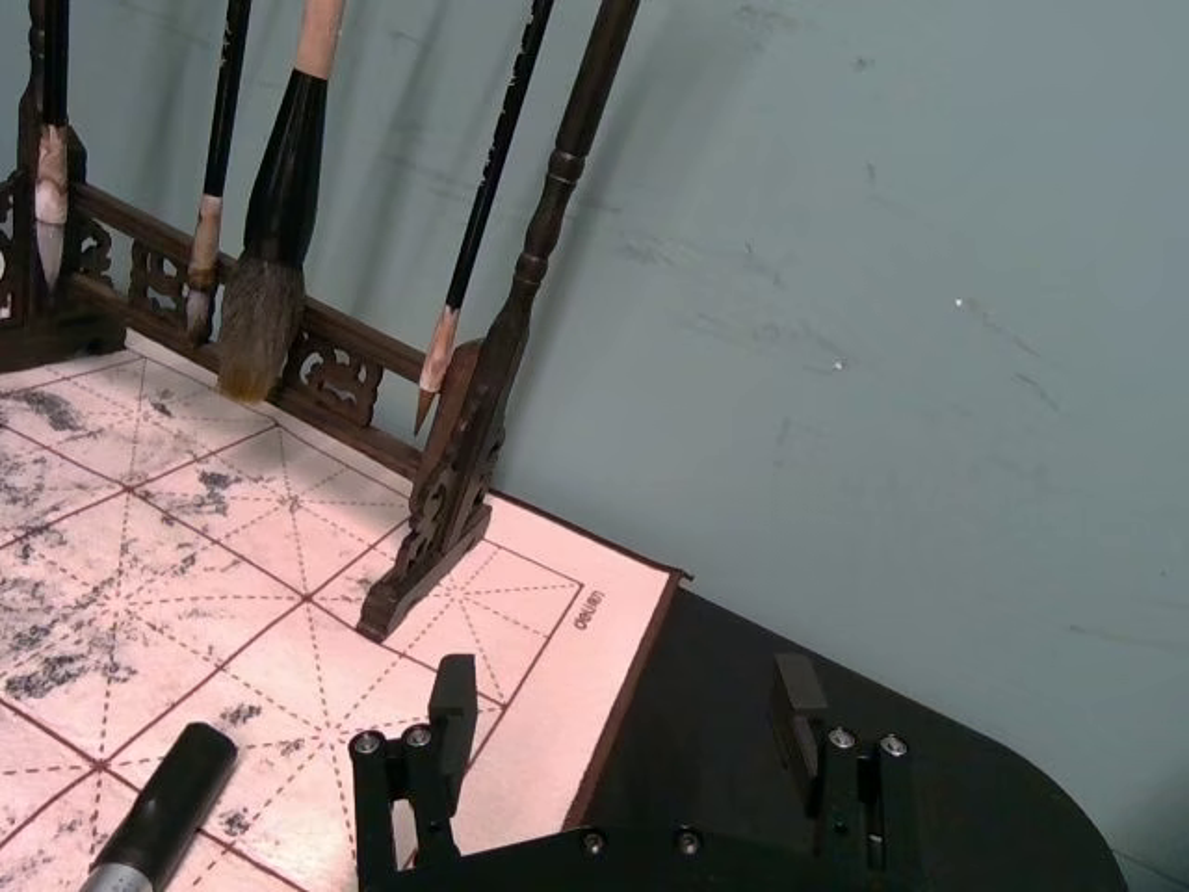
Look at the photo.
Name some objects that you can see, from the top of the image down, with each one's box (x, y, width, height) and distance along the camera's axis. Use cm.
1. calligraphy brush: [217, 0, 129, 403], 29.7 cm
2. calligraphy brush: [186, 0, 65, 346], 31.5 cm
3. dark wooden brush stand: [0, 0, 639, 641], 43.7 cm
4. calligraphy brush: [33, 0, 36, 294], 32.8 cm
5. calligraphy practice mat: [0, 333, 673, 559], 30.9 cm

